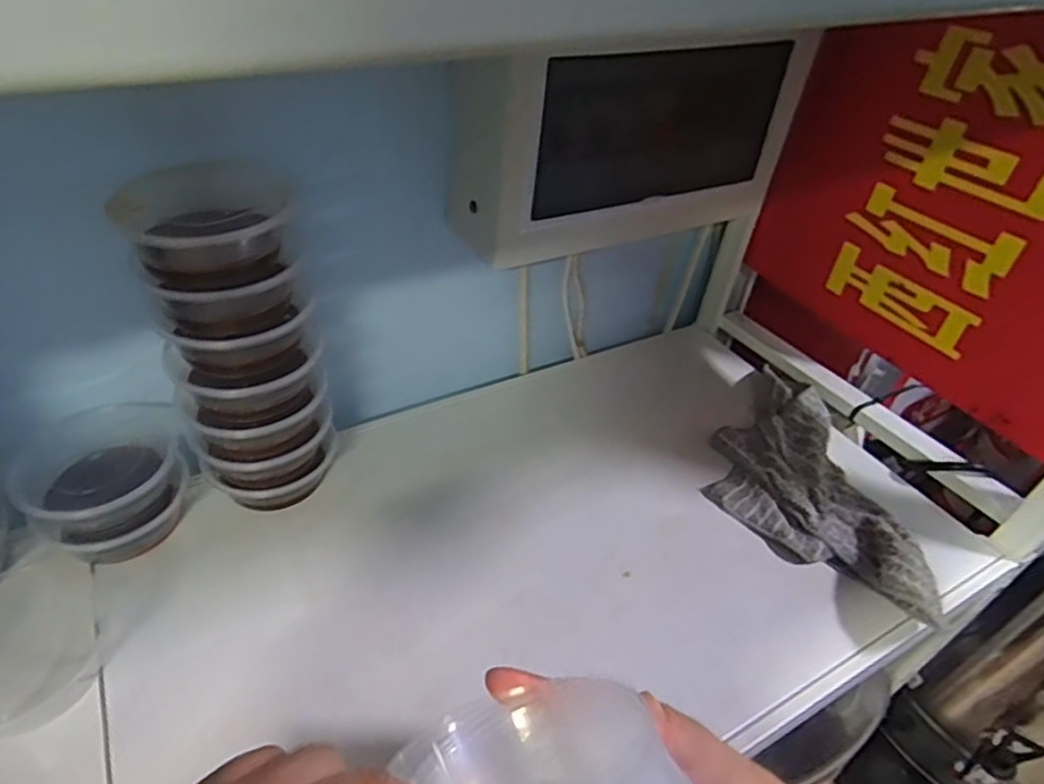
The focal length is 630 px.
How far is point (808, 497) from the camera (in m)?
0.57
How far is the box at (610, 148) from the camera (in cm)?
53.8
